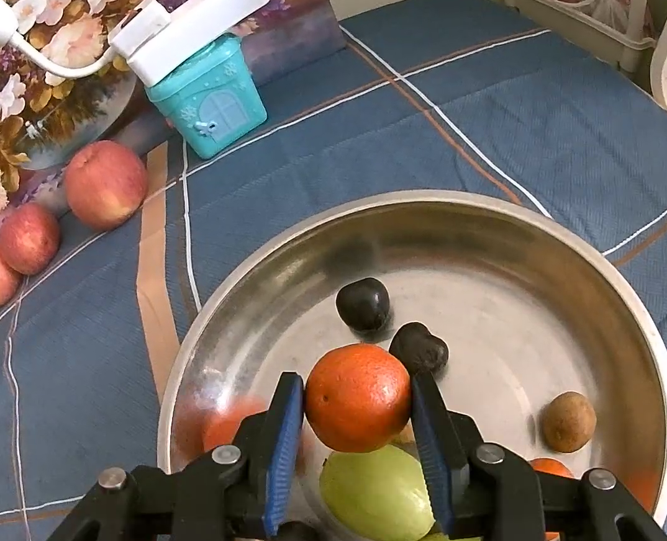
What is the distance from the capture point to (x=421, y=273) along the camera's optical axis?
0.191 m

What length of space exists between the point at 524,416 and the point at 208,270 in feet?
0.642

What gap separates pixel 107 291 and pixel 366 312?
0.203 meters

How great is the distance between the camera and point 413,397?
109mm

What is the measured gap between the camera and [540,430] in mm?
141

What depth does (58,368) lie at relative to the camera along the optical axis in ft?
0.788

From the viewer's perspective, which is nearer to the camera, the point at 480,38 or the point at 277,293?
the point at 277,293

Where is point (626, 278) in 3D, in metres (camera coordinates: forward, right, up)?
(0.159, 0.156, -0.003)

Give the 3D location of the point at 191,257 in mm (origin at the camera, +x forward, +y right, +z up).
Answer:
(241, -94, 9)

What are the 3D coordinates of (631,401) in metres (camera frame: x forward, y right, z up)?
(0.119, 0.127, -0.055)

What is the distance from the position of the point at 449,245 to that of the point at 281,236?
8.5 centimetres

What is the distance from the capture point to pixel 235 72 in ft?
0.847

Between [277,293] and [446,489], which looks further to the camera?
[277,293]

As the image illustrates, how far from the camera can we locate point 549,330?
0.158 meters

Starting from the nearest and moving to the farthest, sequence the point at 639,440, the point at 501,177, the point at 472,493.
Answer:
the point at 472,493
the point at 639,440
the point at 501,177

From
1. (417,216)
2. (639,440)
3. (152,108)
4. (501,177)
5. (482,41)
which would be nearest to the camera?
(639,440)

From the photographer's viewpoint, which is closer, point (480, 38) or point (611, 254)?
point (611, 254)

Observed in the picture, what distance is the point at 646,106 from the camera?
0.209 meters

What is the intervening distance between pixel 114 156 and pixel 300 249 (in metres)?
0.202

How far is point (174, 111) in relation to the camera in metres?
0.259

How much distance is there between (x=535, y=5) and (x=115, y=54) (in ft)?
1.493

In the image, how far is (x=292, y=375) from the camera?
0.372 feet

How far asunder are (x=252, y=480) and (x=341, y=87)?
308mm
